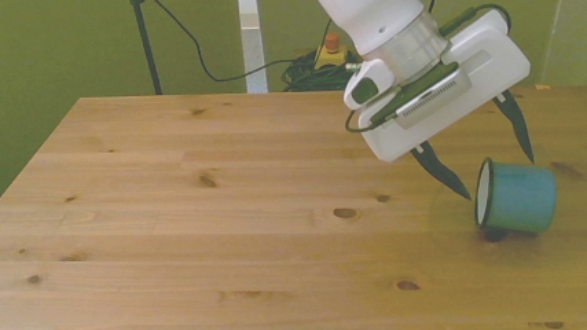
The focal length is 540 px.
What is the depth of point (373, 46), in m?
0.56
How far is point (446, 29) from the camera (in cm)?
58.1
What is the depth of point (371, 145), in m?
0.63
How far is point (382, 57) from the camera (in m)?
0.57
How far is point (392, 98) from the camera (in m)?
0.60
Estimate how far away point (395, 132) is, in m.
0.62
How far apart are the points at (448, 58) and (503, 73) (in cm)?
6.1
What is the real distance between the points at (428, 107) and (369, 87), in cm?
7.3
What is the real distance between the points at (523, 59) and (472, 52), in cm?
5.3
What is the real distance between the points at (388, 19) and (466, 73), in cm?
10.8
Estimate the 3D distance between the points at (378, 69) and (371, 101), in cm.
4.0
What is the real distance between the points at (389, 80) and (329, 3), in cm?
10.4
